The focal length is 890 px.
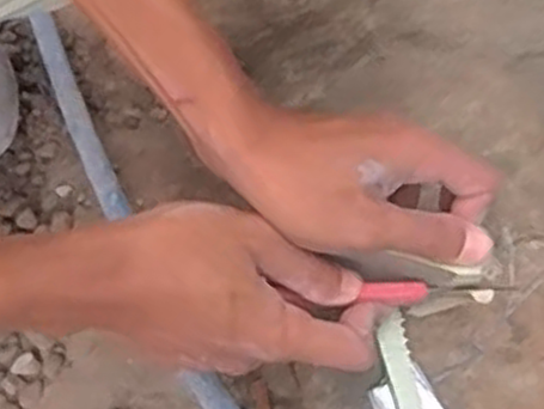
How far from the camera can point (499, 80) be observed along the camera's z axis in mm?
664

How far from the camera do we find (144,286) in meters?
0.384

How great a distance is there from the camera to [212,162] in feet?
1.362

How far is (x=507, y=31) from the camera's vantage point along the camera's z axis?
2.255 ft

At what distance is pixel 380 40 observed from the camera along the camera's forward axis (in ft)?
2.201

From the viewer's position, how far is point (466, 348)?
51.4cm

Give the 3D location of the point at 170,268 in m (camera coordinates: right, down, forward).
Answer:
(-0.045, 0.028, 0.387)

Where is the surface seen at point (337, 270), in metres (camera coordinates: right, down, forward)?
(0.033, 0.034, 0.445)

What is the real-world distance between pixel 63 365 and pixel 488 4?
0.418m

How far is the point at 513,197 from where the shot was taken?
61.6 cm

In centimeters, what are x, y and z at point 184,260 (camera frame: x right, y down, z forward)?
(-3.9, 2.5, 39.0)

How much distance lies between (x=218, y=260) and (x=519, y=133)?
326mm

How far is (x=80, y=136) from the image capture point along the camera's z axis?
2.053 feet

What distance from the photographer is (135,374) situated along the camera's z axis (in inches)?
22.98
